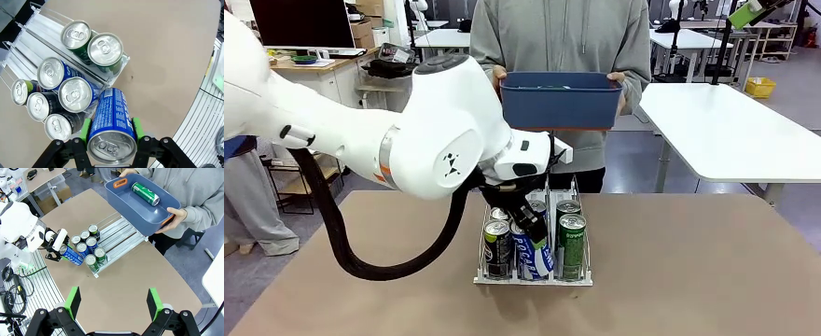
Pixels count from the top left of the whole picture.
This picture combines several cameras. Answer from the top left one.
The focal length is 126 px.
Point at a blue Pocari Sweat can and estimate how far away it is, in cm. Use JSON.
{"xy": [112, 115], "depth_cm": 12.7}
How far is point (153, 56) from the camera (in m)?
0.320
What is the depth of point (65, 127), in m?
0.191
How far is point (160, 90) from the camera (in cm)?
31.4
